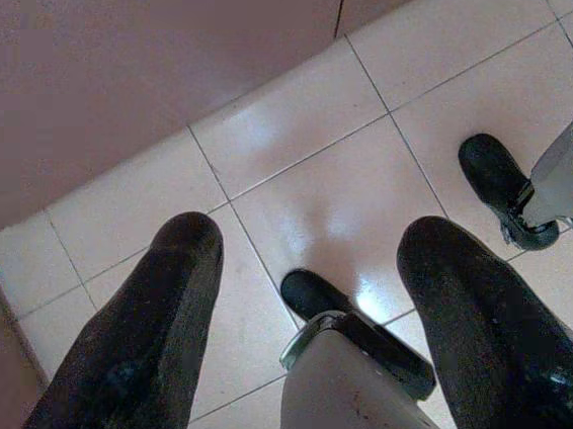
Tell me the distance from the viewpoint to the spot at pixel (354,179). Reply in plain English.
The camera is 25.7 inches from the spot at pixel (354,179).
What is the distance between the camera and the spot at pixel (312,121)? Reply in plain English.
25.3 inches, roughly.
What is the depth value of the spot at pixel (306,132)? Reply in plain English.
That's 25.4 inches.
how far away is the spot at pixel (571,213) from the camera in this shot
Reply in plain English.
Close to 16.0 inches.
